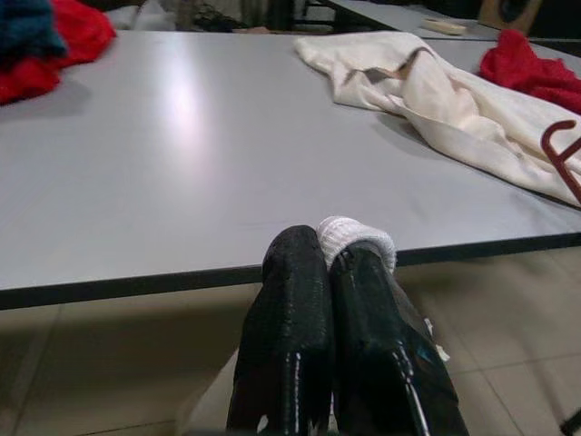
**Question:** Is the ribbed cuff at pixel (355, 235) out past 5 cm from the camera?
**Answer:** Yes

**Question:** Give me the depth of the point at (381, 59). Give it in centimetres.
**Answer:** 56.3 cm

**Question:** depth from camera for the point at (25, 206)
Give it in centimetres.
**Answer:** 24.8 cm

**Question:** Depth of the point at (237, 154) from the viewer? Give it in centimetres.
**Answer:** 32.7 cm

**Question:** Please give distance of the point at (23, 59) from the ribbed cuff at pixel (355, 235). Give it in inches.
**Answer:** 18.9 in

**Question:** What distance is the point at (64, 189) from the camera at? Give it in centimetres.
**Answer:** 26.7 cm

